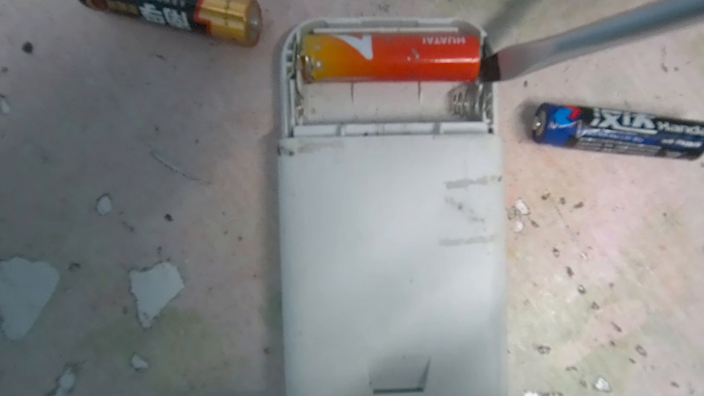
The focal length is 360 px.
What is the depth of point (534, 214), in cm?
9.6
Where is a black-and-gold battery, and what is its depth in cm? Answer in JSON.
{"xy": [172, 4], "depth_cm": 8.6}
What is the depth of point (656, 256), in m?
0.097
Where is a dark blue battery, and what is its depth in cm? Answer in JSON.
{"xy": [575, 126], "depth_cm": 8.7}
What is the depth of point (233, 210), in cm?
9.5
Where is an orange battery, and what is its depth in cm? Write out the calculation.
Pixel: (389, 55)
Opposite edges: (300, 56), (480, 56)
Size in the image = 480 - 300 = 180 px
Physical size ≈ 4.1 cm
Distance from the camera = focal length × physical size / size in the image = 360 × 4.1 / 180 = 8.2 cm
